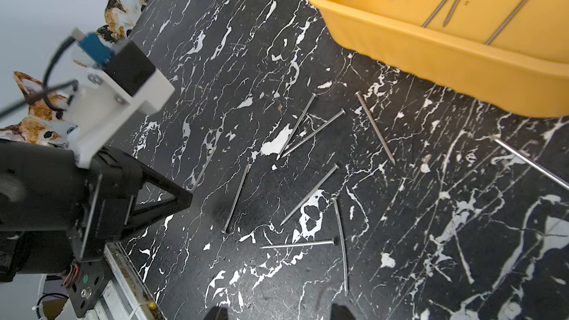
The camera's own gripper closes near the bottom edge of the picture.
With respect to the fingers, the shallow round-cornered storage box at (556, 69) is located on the right.
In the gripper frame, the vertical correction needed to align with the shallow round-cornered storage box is 7.8 cm up.
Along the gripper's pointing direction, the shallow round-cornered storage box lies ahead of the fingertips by 6.9 cm.
